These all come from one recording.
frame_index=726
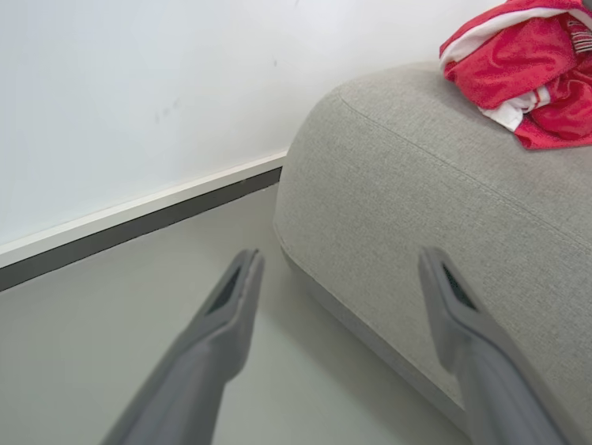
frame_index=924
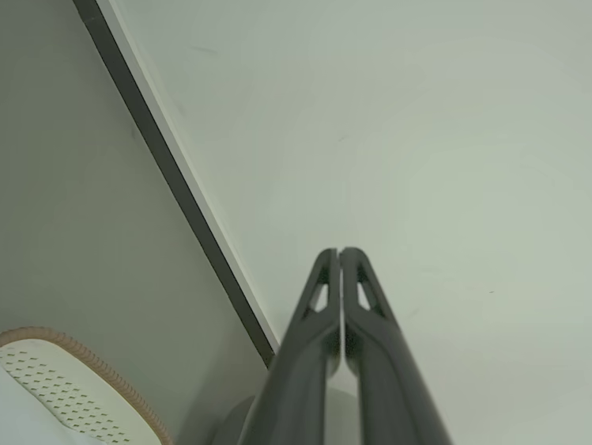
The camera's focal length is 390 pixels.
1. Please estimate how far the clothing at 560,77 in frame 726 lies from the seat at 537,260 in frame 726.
18.5cm
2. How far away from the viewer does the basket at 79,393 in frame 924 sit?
44.6cm
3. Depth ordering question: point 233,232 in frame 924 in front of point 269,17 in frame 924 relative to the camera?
no
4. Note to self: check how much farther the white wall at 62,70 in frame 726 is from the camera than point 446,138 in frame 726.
8.8cm
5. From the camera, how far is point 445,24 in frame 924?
57.9cm
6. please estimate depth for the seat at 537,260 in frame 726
30.2cm
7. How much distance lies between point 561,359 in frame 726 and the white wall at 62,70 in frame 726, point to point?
58.1cm
